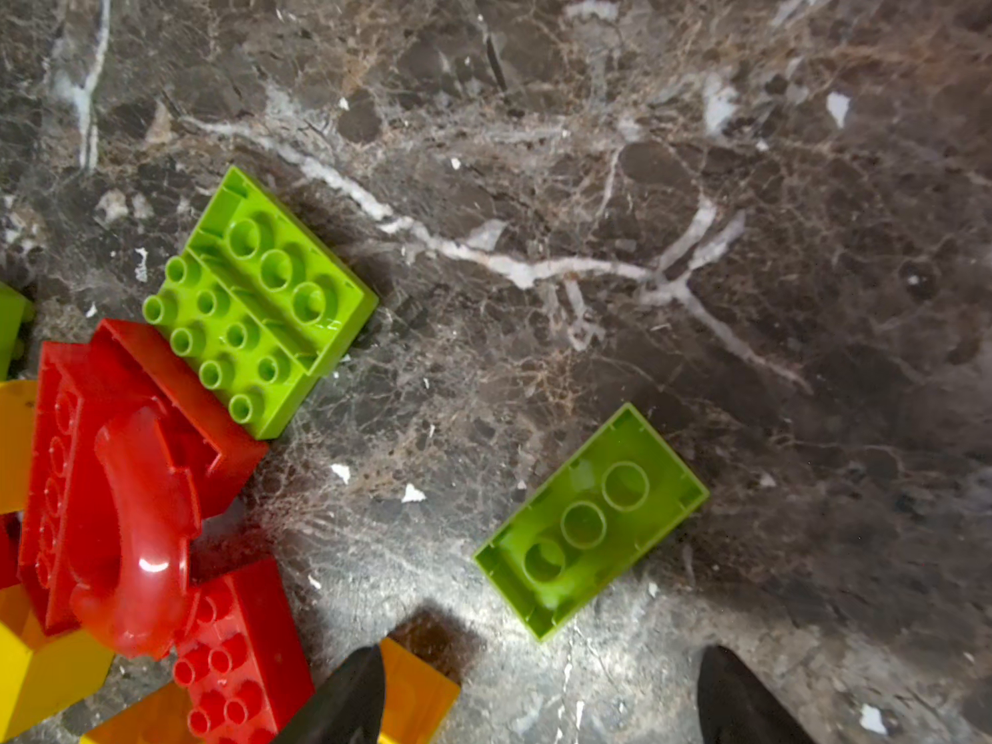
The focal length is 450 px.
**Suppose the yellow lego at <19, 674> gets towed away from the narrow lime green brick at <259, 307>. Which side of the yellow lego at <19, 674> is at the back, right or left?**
right

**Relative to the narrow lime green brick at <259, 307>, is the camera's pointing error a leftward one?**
no

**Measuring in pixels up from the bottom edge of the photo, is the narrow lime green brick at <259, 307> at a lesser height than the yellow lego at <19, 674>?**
no

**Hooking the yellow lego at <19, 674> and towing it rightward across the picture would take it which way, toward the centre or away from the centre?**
toward the centre

